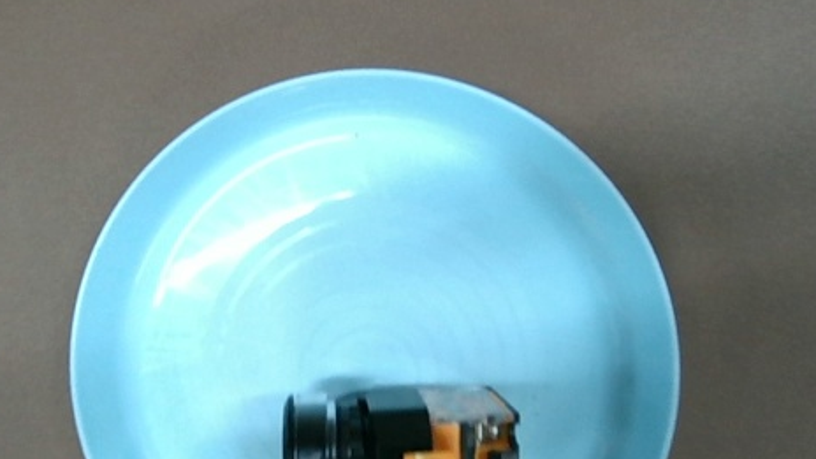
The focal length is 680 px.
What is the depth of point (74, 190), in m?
0.222
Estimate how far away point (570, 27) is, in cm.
20.6
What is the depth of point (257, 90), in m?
0.214
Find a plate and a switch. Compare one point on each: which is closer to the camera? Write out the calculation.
Plate: pixel (373, 234), depth ≈ 21.3 cm
Switch: pixel (407, 452), depth ≈ 19.0 cm
Compare the depths: 19.0 < 21.3
Answer: switch
